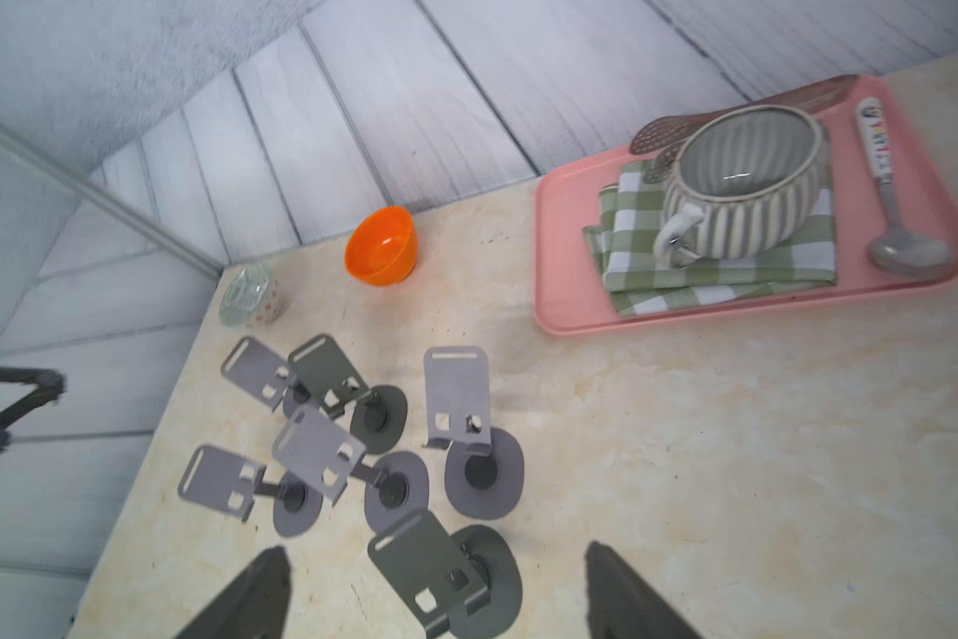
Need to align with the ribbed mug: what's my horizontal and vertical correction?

right by 234 mm, then up by 65 mm

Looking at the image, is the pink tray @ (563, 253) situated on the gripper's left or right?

right

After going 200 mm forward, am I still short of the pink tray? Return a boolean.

true

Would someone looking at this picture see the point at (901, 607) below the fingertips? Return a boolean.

true

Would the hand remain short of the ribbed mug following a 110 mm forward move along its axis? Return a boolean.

true

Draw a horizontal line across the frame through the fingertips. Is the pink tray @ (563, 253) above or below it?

above

